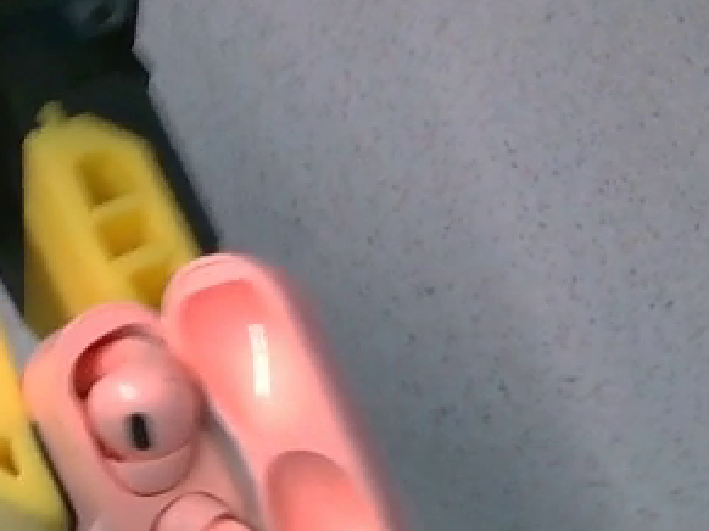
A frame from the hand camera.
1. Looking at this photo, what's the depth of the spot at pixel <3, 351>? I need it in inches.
6.0
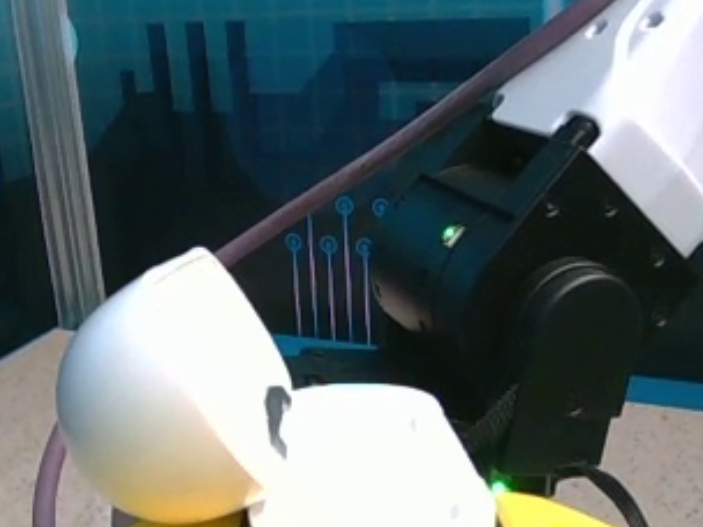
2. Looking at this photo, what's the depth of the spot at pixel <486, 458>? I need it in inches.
9.0
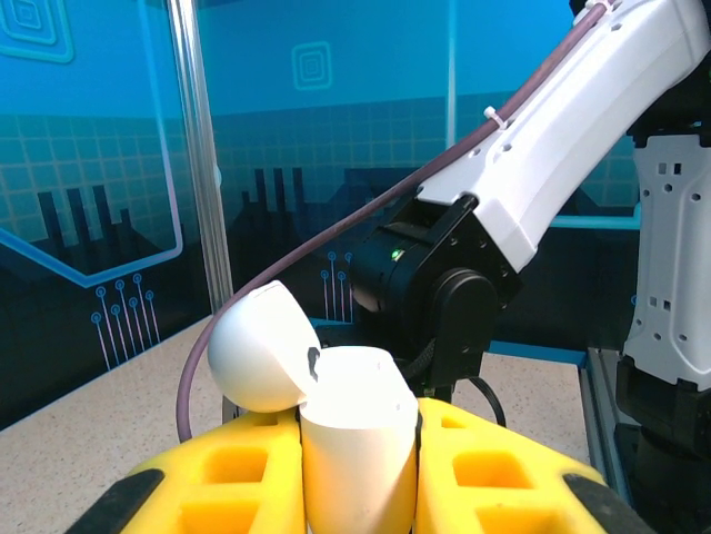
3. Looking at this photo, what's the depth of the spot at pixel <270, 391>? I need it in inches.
2.8
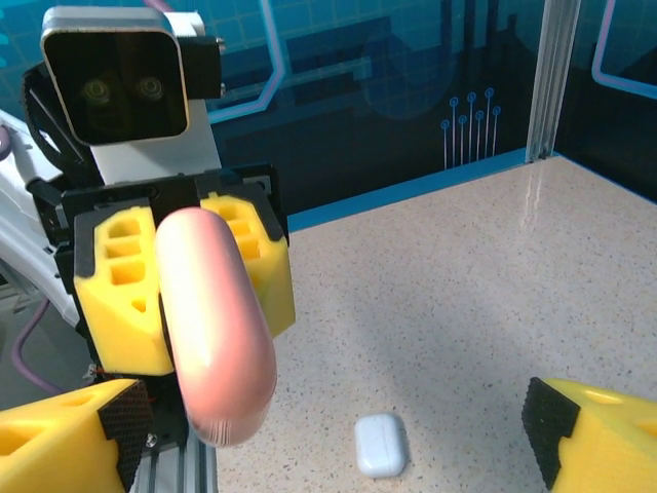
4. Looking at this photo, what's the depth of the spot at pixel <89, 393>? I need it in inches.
3.2
